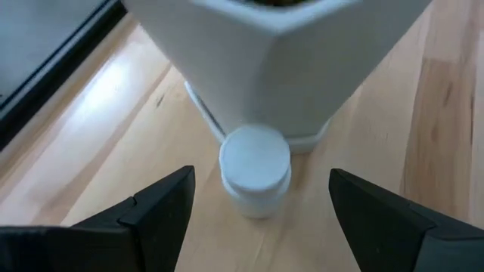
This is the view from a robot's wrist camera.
Prompt: How far must the arm move sideways so the gripper is aligned with the white hexagonal plant pot at pixel (280, 68) in millimetres?
Response: right by 3 millimeters

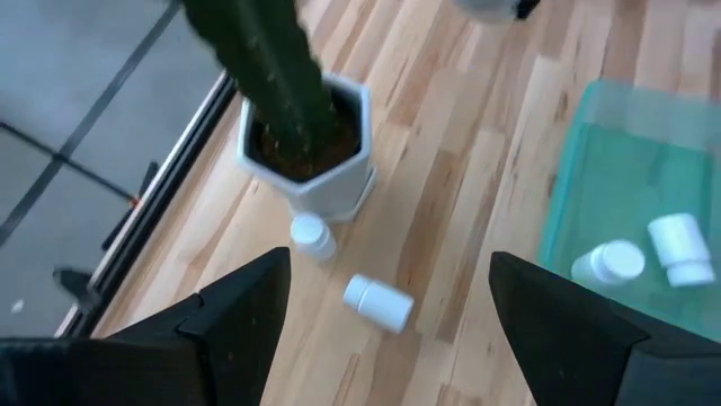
Prompt: How far must the arm move sideways so the gripper is aligned with the white hexagonal pot at pixel (310, 152)?
1: right by 61 millimeters
2: left by 61 millimeters
Response: 2: left by 61 millimeters

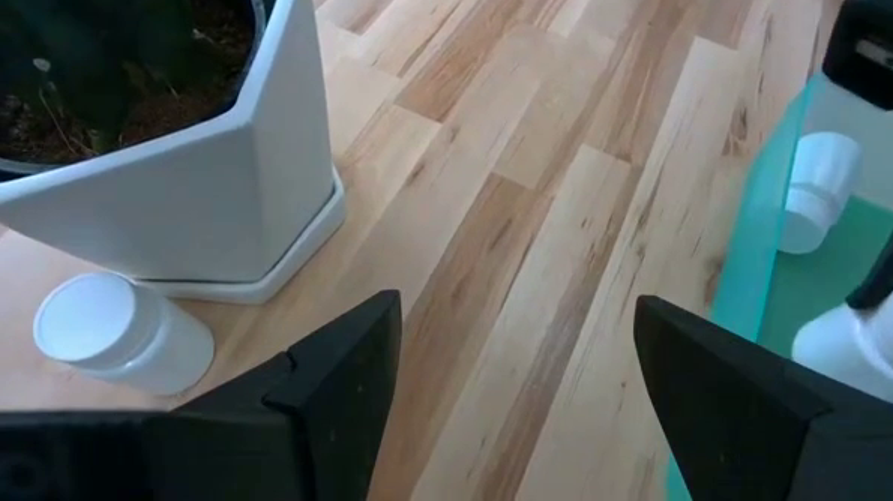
Prompt: How far must the arm move sideways so the gripper is aligned with the plant pot at pixel (176, 140)?
1: right by 100 millimeters
2: left by 100 millimeters
Response: 2: left by 100 millimeters

